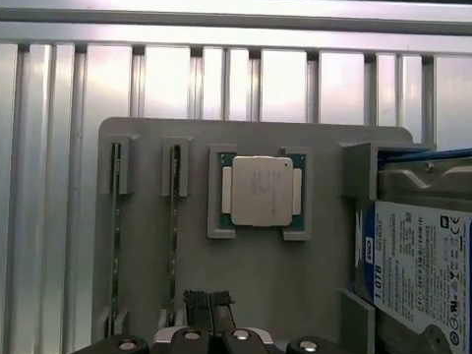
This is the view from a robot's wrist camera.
What's the minimum gripper opening that fits around the square silver processor chip? Answer in a sentence.
Side to side, the width of the square silver processor chip is about 3.7 cm.
